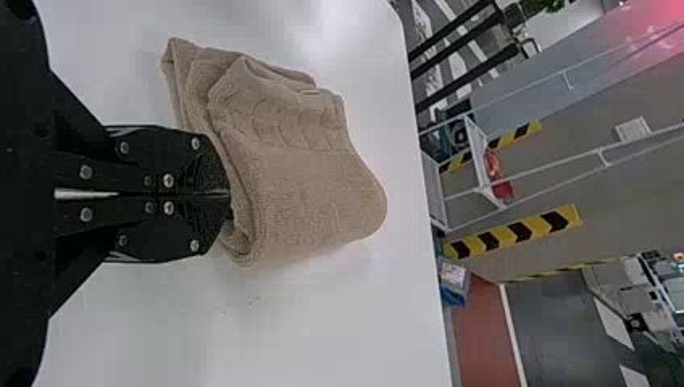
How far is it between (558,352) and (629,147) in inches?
95.28

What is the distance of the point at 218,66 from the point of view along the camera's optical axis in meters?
0.281

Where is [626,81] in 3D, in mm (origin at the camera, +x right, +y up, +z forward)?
(1535, 608, 1906)

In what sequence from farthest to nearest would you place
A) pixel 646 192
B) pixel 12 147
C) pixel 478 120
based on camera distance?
1. pixel 478 120
2. pixel 646 192
3. pixel 12 147

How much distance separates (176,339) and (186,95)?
177 mm

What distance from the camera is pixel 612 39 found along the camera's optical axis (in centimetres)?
203.1

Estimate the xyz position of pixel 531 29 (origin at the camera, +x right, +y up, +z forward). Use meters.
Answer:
(4.464, 3.932, 8.412)

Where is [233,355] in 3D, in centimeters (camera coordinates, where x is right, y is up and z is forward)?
(-8.3, -11.9, 25.4)

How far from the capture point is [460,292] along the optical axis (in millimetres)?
2019

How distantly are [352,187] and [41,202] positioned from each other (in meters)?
0.262

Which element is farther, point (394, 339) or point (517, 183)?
point (517, 183)

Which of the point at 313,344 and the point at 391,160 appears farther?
the point at 391,160

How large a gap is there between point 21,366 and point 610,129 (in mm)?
2355

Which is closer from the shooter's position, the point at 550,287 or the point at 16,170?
the point at 16,170

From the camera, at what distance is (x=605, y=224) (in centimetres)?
186.0

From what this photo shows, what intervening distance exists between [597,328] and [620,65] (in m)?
4.565

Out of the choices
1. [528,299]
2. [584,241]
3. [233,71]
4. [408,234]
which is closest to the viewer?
[233,71]

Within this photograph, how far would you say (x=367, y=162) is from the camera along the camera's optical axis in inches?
19.17

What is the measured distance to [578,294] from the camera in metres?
4.879

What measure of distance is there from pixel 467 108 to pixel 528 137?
59.4cm

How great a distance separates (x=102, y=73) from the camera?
263 mm

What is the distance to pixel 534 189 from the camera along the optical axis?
2.003 metres

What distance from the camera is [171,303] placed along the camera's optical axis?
239mm
